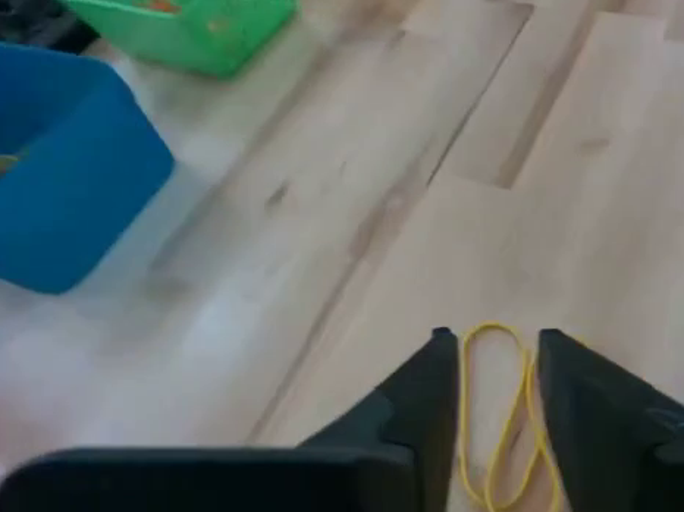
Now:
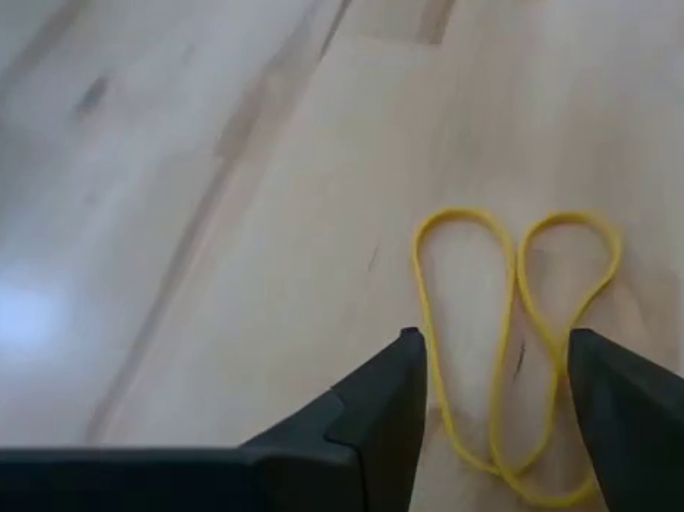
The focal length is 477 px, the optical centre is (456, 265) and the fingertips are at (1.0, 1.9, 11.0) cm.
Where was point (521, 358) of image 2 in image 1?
[517, 436]
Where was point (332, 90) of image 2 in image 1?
[430, 216]
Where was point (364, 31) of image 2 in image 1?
[459, 172]
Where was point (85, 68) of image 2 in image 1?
[275, 174]
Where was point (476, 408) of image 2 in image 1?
[484, 460]
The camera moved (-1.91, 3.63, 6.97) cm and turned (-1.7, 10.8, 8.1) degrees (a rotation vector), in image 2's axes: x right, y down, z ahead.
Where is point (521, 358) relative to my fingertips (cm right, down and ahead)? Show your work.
Match in image 1: (517, 436)
Lens distortion: small
With the camera's turn undone = (517, 436) rotated by (1.7, -10.8, -8.1) degrees = (449, 415)
Disparity in x = 449 - 521 = -72 px
Pixels from centre = 449 - 456 = -7 px
Depth = (focal length × move right - pixels from centre × move ahead) / disparity = (477 × (-1.91) - (-7) × 6.97) / (-72) = (-911.07 - (-48.79)) / (-72) = -862.28 / (-72) = 12.0 cm
Right of the camera = (x - centre x) × depth / focal length = (521 - 456) × 12.0 / 477 = 1.6 cm
Down from the camera = (y - centre y) × depth / focal length = (358 - 265) × 12.0 / 477 = 2.3 cm
Offset = (right, down, depth) - fingertips = (1.6, 2.3, 12.0) - (1.0, 1.9, 11.0) = (0.6, 0.4, 1.0) cm
Between the fingers? maybe
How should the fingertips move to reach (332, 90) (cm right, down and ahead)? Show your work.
Match in image 1: (430, 216)
Lens distortion: small
With the camera's turn undone = (430, 216) rotated by (1.7, -10.8, -8.1) degrees = (330, 211)
Disparity in y = 211 - 90 = 121 px
Pixels from centre = 211 - 265 = -54 px
Depth = (focal length × move down - pixels from centre × move ahead) / disparity = (477 × 3.63 - (-54) × 6.97) / 121 = (1731.51 - (-376.38)) / 121 = 2107.89 / 121 = 17.4 cm
Right of the camera = (x - centre x) × depth / focal length = (332 - 456) × 17.4 / 477 = -4.5 cm
Down from the camera = (y - centre y) × depth / focal length = (90 - 265) × 17.4 / 477 = -6.4 cm
Offset = (right, down, depth) - fingertips = (-4.5, -6.4, 17.4) - (1.0, 1.9, 11.0) = (-5.5, -8.3, 6.4) cm
Between the fingers? no
